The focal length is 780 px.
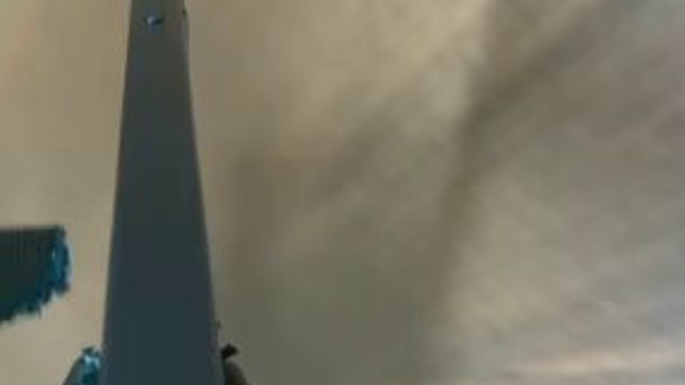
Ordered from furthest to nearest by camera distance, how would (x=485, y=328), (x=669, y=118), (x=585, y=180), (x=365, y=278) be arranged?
(x=365, y=278) → (x=485, y=328) → (x=585, y=180) → (x=669, y=118)

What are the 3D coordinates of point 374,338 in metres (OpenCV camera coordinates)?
(0.011, 0.059, 0.332)

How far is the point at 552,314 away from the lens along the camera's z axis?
27.3cm

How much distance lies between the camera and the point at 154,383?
0.226ft

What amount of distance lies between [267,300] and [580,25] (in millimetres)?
199

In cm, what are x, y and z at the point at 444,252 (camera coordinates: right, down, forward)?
(3.5, 2.1, 30.0)

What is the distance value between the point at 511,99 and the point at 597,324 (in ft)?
0.244

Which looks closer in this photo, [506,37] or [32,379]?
[506,37]

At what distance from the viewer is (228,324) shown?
40.8cm

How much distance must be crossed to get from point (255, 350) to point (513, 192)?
6.82 inches

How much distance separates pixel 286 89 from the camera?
35.0 centimetres

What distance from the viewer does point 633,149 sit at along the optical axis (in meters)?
0.245

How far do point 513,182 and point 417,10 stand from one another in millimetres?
71

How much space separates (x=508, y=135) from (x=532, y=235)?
3.4cm

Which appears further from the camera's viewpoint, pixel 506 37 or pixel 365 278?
pixel 365 278

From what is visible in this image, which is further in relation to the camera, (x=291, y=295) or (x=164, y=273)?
(x=291, y=295)

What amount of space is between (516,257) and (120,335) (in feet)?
0.723

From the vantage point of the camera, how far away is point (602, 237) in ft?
0.843

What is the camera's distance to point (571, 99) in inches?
10.07

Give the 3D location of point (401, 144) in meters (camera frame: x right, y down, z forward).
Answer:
(0.021, -0.019, 0.307)

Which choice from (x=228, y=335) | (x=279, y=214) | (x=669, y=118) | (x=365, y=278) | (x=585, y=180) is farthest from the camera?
(x=228, y=335)

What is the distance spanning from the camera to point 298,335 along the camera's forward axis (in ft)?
1.209

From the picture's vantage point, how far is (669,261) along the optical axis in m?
0.244
